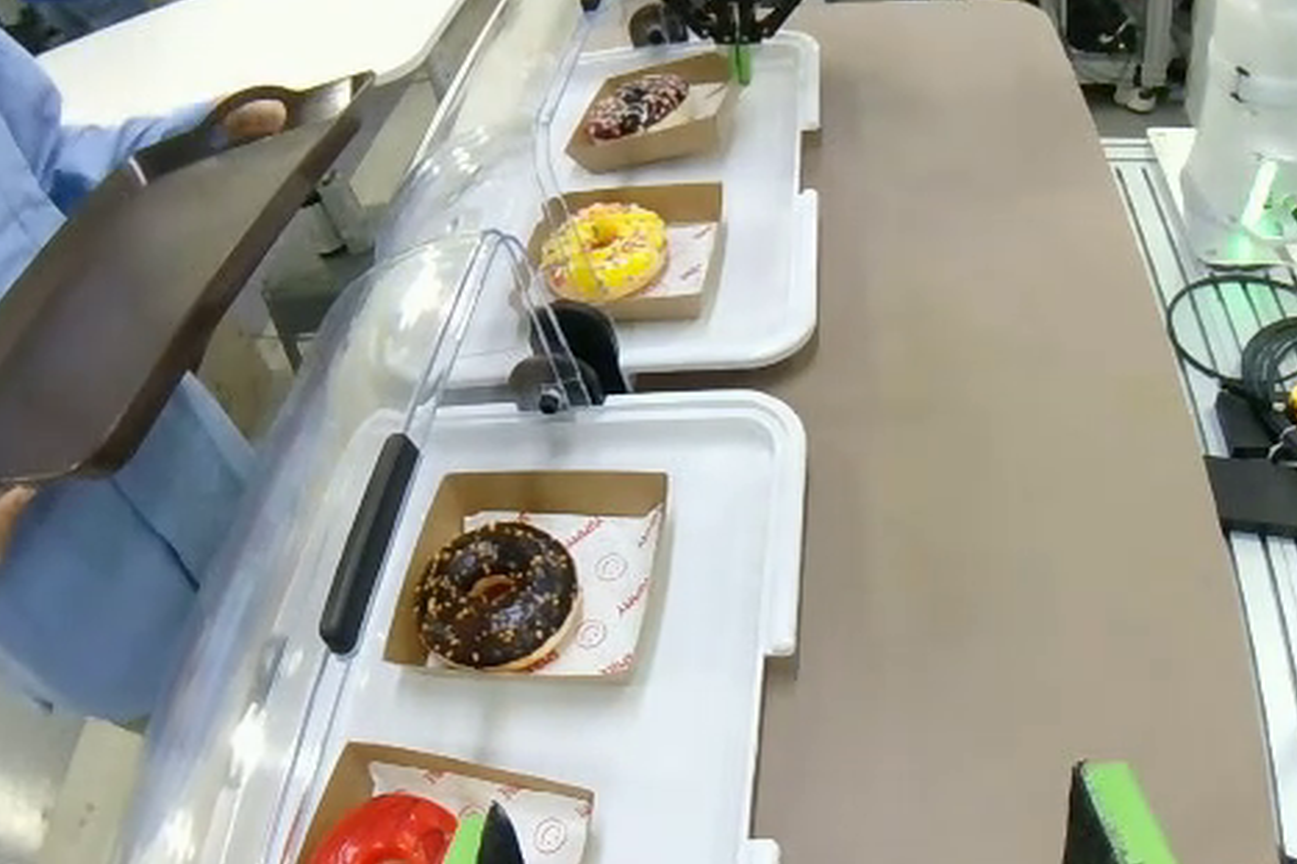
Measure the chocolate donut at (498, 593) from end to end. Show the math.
Actual size ≈ 9.3 cm
Edge pixels: (417, 595), (579, 595)
Apparent size = 579 − 417 = 162 px
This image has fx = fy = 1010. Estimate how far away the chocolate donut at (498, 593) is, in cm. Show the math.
Depth = focal length × actual size / apparent size = 1010 × 9.3 / 162 = 58.0 cm
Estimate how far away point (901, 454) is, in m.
0.596
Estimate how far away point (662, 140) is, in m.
0.794
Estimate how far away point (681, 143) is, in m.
0.797
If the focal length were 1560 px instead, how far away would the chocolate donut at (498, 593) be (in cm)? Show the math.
Depth = focal length × actual size / apparent size = 1560 × 9.3 / 162 = 89.6 cm
